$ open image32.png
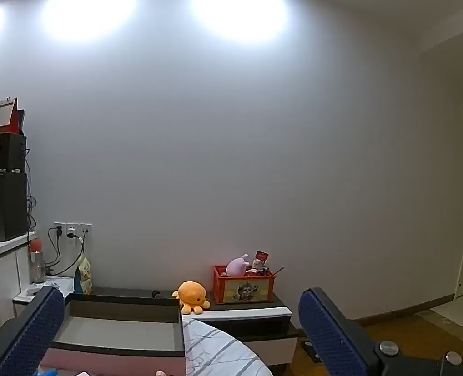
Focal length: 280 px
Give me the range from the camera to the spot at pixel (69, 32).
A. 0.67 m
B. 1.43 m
B.
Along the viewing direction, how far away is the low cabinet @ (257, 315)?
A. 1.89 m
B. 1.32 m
B.
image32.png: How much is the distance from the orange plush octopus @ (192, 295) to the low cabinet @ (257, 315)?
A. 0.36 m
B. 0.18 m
A.
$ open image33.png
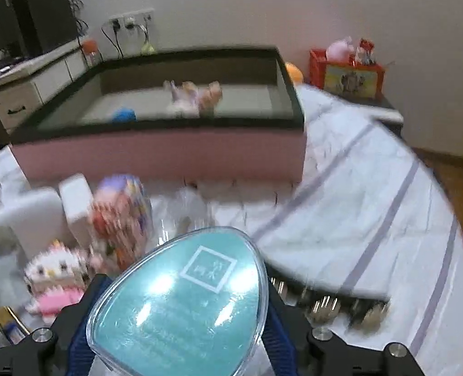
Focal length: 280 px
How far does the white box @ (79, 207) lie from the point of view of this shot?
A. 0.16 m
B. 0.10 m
A.
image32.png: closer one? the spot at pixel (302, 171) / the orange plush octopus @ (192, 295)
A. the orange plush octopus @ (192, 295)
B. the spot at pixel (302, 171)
A.
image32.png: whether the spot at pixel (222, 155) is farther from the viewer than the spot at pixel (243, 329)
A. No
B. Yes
B.
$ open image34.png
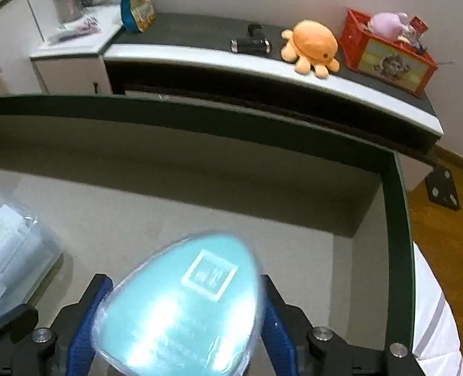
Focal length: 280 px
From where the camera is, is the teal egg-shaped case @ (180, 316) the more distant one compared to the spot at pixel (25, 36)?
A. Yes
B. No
B.
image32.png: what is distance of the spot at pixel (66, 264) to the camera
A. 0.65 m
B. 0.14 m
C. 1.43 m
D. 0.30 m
C.
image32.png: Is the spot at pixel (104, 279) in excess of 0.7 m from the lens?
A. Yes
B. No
A.
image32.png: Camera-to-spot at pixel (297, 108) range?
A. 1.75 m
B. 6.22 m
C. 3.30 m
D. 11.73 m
A.
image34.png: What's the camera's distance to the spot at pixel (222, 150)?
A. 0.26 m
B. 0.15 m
B.
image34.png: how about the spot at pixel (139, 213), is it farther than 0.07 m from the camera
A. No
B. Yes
B.
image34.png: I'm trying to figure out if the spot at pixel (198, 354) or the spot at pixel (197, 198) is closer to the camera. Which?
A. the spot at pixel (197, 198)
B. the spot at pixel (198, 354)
B.
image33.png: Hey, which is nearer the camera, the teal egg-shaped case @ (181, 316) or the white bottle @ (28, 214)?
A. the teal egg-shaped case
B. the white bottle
A.
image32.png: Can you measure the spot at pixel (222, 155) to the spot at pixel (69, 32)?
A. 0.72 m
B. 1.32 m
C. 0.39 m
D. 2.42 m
B.
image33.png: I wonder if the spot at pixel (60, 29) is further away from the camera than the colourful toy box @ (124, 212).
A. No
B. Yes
B.
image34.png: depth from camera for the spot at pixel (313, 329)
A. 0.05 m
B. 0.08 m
B.
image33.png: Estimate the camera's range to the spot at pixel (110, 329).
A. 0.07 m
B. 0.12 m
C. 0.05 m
A.
